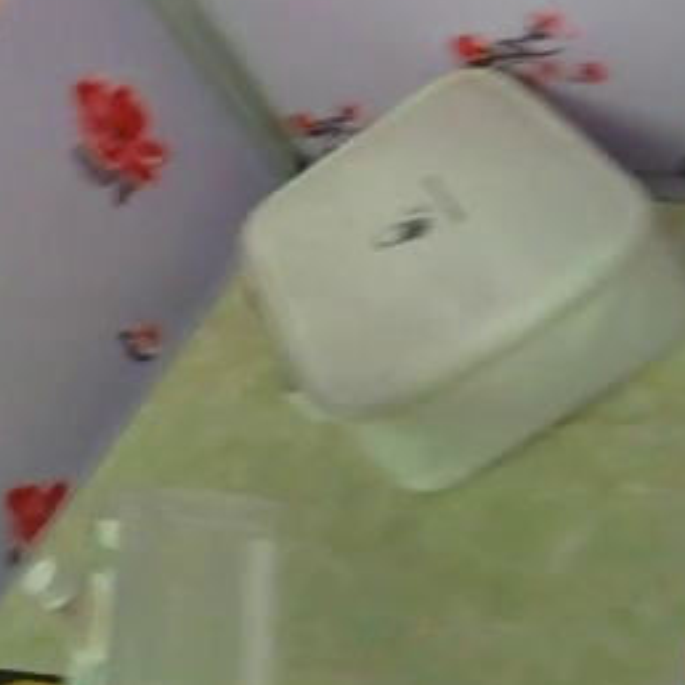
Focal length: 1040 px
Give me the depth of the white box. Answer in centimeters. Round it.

Around 62 cm.

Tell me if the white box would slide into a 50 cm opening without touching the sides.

Yep

